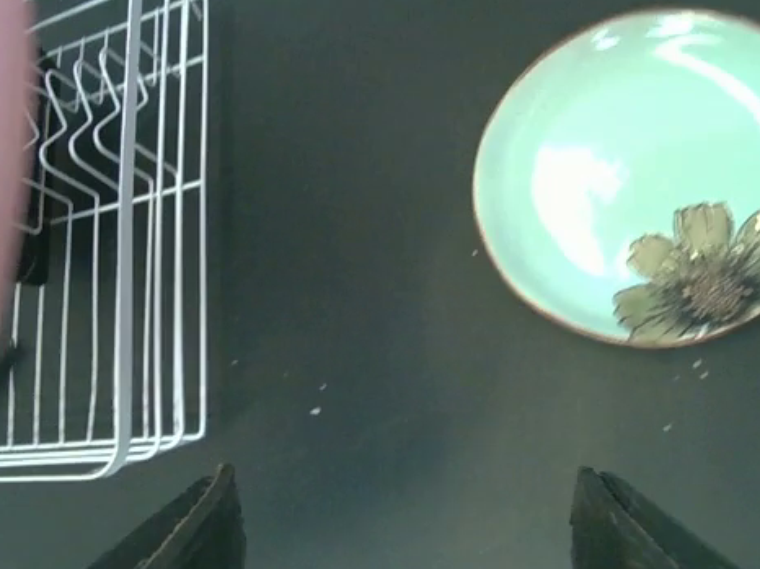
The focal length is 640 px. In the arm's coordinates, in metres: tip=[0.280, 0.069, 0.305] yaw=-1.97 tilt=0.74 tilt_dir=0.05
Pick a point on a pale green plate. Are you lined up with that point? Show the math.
Pale green plate: pixel (664, 168)
Going straight down, the gripper lands at: (600, 437)
Error right in the image ≈ 0.047 m
Error up in the image ≈ 0.153 m
Image right, in the arm's axes = (cos(yaw), sin(yaw)) = (cos(-1.97), sin(-1.97)) = (-0.389, -0.921)
Image up, in the arm's axes = (-sin(yaw), cos(yaw)) = (0.921, -0.389)
Move = error right · image right + error up · image up = 0.047 · (-0.389, -0.921) + 0.153 · (0.921, -0.389) = (0.123, -0.103) m
Target = tip + move = (0.280, 0.069) + (0.123, -0.103) = (0.403, -0.034) m
Length of the move = √(0.123² + (-0.103)²) = 0.160 m
Lined up (within 0.02 m)? 0.160 ≥ 0.02, so no
